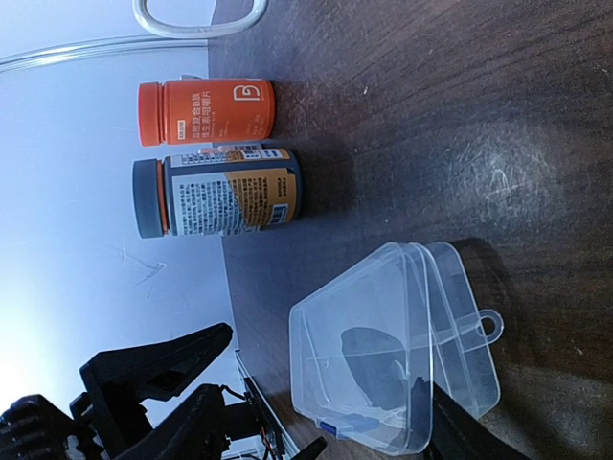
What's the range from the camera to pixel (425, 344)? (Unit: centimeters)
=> 8.5
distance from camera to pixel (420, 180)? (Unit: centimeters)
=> 11.2
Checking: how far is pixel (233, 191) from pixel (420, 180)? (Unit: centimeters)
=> 11.8
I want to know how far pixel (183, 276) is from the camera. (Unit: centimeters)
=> 63.2
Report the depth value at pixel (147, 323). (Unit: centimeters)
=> 60.0
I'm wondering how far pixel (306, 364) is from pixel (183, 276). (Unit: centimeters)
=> 52.9
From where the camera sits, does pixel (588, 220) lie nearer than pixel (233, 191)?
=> Yes
